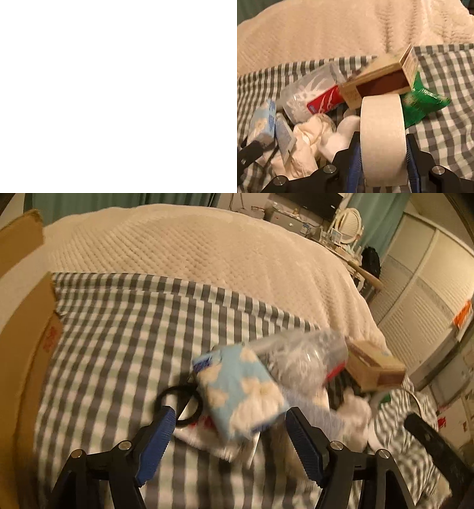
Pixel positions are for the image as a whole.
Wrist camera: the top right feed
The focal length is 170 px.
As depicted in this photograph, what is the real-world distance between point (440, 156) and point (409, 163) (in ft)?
0.270

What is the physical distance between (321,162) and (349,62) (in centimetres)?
16.2

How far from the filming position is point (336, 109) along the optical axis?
23.4cm

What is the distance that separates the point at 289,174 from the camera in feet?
0.526

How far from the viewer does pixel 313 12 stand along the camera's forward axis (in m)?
0.382

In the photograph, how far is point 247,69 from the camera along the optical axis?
1.170ft

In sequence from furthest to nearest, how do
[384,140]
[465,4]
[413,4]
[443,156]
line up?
1. [465,4]
2. [413,4]
3. [443,156]
4. [384,140]

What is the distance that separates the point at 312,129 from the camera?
0.191 metres

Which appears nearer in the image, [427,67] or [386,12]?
[427,67]

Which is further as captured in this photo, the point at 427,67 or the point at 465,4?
the point at 465,4

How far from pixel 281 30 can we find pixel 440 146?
0.419 metres

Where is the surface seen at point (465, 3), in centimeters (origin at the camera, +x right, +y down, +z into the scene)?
(122.1, -108.9, 143.2)

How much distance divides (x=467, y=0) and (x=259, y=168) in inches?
86.06

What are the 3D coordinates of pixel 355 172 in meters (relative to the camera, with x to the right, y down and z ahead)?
(-0.001, 0.041, 0.084)

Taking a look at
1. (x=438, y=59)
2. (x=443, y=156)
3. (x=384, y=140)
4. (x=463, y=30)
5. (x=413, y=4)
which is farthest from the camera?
(x=413, y=4)

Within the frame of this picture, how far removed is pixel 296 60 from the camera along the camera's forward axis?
0.327m

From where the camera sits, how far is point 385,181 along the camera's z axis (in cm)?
10.3

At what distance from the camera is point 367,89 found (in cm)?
15.6

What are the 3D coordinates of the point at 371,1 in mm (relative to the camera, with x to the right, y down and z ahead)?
(32, -233, 371)

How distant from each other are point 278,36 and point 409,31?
0.306 metres

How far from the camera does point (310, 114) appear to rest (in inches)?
8.39
